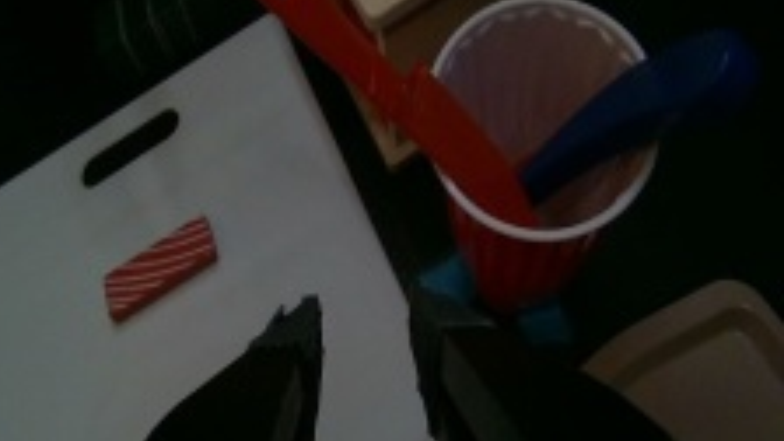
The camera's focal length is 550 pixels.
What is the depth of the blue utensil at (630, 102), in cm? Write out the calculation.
True span: about 2.6 cm
Edge pixels: (619, 78), (649, 141)
Span in the image = sqrt((649 - 619)^2 + (141 - 78)^2) = 70 px
Distance = focal length * true span / span in the image = 550 * 2.6 / 70 = 20.4 cm
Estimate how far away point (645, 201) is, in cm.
33.5
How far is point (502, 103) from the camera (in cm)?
30.1
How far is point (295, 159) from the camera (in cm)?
39.4
